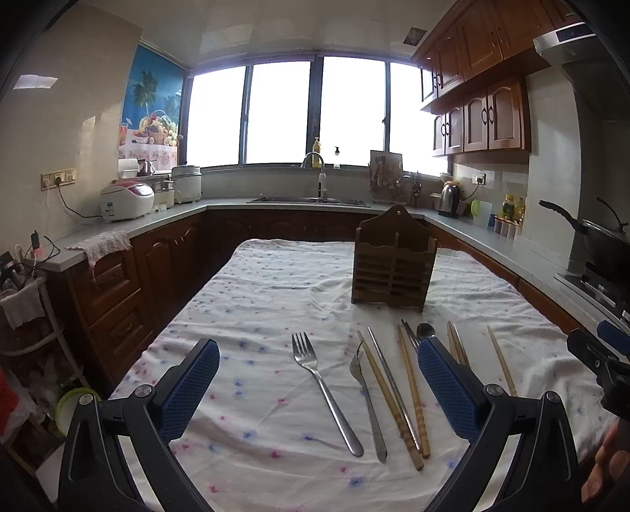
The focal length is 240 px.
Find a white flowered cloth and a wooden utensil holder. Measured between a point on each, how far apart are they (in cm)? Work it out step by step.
White flowered cloth: pixel (267, 299), depth ≈ 44.1 cm
Wooden utensil holder: pixel (394, 268), depth ≈ 40.9 cm
Offset in the image plane ≈ 23.1 cm
Depth offset = 44.1 − 40.9 = 3.2 cm
Straight-line distance = √(offset in the image plane² + depth offset²) = √(23.1² + 3.2²) = 23.3 cm
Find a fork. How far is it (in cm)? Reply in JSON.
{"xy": [323, 390], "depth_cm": 25.1}
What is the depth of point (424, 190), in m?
1.771
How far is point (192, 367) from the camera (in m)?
0.077
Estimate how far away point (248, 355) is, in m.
0.297
